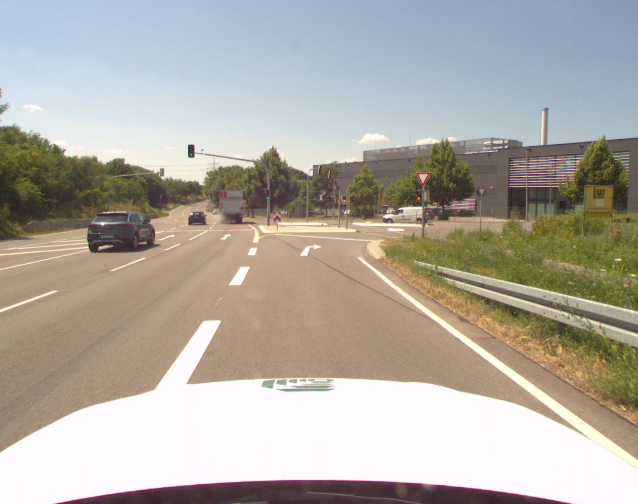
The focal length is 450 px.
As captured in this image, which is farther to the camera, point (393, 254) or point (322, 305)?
point (393, 254)

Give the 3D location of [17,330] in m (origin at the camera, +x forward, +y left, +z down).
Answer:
(5.74, 3.99, 1.02)

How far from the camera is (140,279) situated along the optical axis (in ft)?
32.7

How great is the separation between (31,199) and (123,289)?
3328 centimetres

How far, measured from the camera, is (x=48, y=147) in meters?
57.5

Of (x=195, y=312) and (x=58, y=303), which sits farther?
(x=58, y=303)

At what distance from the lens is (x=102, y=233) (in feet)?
50.4

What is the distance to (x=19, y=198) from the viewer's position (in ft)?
108

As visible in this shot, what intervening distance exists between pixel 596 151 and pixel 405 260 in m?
43.8

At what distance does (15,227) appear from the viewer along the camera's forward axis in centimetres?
3102

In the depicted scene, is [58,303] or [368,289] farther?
[368,289]

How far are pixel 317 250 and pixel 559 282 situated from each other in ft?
30.0

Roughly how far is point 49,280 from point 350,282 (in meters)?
6.60

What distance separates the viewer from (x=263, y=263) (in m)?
12.7

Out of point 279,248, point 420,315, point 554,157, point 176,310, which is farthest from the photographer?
point 554,157

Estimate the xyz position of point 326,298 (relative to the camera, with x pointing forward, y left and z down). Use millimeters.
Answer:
(7751, -102, 758)

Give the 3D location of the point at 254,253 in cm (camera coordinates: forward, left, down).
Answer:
(1581, 236, 1)

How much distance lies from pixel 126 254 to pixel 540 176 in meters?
70.3

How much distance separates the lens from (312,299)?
7.65 metres

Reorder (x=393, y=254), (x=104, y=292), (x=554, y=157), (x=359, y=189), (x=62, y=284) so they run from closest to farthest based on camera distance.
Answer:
1. (x=104, y=292)
2. (x=62, y=284)
3. (x=393, y=254)
4. (x=359, y=189)
5. (x=554, y=157)

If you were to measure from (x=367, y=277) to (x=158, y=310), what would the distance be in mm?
4772

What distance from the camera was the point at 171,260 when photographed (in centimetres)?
1350

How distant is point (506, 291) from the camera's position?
652 centimetres
